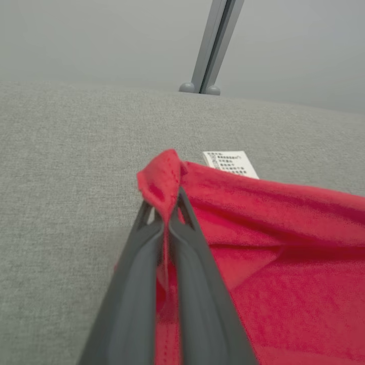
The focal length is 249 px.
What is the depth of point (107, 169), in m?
0.210
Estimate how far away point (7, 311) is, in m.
0.130
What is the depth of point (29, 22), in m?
0.508
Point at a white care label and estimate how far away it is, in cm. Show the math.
Pixel: (231, 163)
Endpoints: (203, 153), (252, 165)
Apparent size = sqrt((252 - 203)**2 + (165 - 153)**2) = 50 px
Actual size ~ 4.9 cm
Distance from the camera = focal length * actual size / apparent size = 249 * 4.9 / 50 = 24.4 cm
